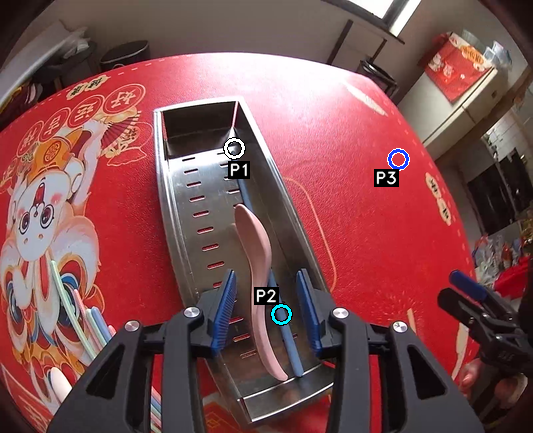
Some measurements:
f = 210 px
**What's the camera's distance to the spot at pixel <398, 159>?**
29.3 cm

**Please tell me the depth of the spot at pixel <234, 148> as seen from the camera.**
21.2 cm

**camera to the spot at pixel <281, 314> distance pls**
15.7 cm

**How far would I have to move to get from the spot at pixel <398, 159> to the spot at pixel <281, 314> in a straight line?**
31.9 cm

